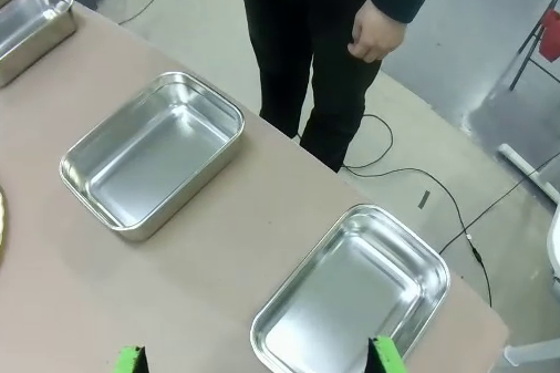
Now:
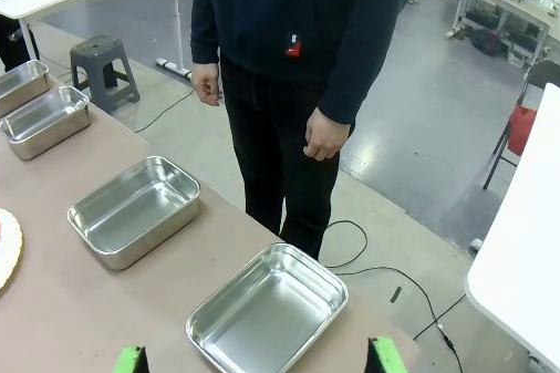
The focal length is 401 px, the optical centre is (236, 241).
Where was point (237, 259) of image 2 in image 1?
[298, 216]
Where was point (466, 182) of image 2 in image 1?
[492, 79]
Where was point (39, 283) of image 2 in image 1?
[34, 266]
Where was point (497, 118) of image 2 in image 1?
[521, 15]
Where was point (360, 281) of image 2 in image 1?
[387, 184]
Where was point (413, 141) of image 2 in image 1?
[435, 30]
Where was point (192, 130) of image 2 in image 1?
[190, 15]
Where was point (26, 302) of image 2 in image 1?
[21, 294]
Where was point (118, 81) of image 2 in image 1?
out of view
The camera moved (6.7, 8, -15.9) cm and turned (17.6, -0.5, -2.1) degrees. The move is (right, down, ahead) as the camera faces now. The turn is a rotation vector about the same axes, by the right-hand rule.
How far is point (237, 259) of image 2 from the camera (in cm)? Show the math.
In image 1: (298, 216)
Lens distortion: small
Corrected for the turn = (298, 216) rotated by (-17.6, 0.5, 2.1) degrees = (302, 344)
Parallax in y = 344 − 259 = 85 px
Pixels from centre = 344 − 241 = 103 px
Depth = (focal length × move down − pixels from centre × move ahead) / parallax = (401 × 8 − 103 × (-15.9)) / 85 = (3208 − (-1637.7)) / 85 = 4845.7 / 85 = 57.0 cm
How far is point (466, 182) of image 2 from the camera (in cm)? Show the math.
In image 1: (492, 79)
Lens distortion: too large to triangulate
Depth ≈ 191.5 cm
